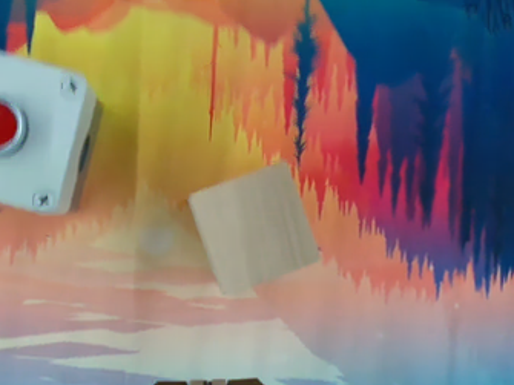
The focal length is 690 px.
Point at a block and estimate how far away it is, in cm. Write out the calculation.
Position in the image: (249, 212)
Opposite edges: (236, 180), (273, 279)
Apparent size = √((273 − 236)² + (279 − 180)²) = 106 px
Real size ≈ 5.9 cm
Depth = focal length × real size / apparent size = 690 × 5.9 / 106 = 38.4 cm
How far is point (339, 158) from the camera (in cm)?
44.6
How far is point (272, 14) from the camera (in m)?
0.442
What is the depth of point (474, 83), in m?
0.448
